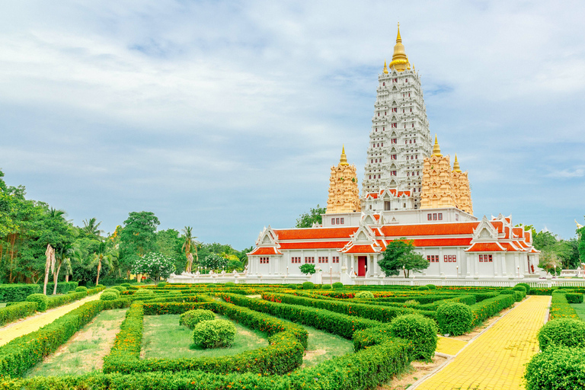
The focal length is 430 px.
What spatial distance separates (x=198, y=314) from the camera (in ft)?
62.7

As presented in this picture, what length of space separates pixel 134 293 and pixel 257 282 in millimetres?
19383

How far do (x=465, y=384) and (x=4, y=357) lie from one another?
11.5 m

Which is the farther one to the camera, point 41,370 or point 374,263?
point 374,263

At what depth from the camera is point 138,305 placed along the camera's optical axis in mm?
24562

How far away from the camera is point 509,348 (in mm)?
15148

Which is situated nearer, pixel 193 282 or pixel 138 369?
pixel 138 369

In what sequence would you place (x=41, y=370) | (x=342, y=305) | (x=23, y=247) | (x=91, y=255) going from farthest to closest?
(x=91, y=255), (x=23, y=247), (x=342, y=305), (x=41, y=370)

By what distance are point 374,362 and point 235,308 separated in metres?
12.5

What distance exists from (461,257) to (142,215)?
53.7m

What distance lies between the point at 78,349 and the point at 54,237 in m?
40.6

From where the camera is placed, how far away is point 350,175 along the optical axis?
78.2m

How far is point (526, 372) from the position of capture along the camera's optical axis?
9266 mm

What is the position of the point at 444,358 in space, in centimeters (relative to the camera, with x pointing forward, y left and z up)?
(1394, -489, -525)

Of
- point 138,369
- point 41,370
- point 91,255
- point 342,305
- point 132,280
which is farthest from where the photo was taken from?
point 132,280

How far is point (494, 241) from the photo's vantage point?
5175 cm

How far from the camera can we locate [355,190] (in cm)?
7838

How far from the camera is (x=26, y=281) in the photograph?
5909 cm

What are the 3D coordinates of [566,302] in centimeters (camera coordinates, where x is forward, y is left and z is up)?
(2375, -1500, -586)

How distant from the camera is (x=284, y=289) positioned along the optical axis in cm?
3938

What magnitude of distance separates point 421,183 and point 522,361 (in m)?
64.5

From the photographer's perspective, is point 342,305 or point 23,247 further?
point 23,247

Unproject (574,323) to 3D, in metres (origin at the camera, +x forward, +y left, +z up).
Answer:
(12.02, -7.82, -3.56)
